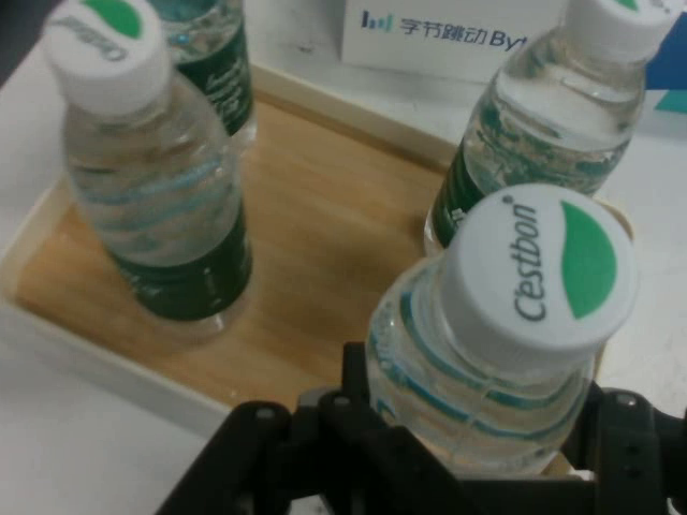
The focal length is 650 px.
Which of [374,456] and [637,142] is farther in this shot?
[637,142]

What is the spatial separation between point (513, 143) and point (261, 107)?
195 millimetres

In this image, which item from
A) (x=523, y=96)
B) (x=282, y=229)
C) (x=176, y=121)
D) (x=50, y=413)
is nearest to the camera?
(x=176, y=121)

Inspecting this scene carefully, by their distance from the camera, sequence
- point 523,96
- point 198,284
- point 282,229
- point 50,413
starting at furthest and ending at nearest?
point 282,229
point 50,413
point 198,284
point 523,96

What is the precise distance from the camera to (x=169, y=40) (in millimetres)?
280

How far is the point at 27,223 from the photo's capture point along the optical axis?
1.126ft

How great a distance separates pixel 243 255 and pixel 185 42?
96mm

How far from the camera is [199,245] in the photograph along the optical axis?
0.809ft

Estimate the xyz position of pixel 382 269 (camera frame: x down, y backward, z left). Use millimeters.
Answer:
(7, -358, -21)

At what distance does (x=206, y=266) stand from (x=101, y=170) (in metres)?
0.071

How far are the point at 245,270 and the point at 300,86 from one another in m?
0.139

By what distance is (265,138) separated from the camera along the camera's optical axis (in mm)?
387

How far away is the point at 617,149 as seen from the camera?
0.788 ft

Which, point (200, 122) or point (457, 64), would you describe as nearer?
point (200, 122)

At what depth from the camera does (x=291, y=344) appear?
0.339 m

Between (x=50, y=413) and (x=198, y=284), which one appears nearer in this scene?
(x=198, y=284)

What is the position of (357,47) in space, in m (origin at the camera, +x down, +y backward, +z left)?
(-0.129, -0.402, -0.009)

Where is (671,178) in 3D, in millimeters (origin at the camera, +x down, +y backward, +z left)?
(-47, -393, -196)

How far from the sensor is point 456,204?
29.8 centimetres

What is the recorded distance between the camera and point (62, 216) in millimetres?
358

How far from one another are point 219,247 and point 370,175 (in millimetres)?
147

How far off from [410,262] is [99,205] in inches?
7.46

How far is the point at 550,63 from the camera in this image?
0.217 m
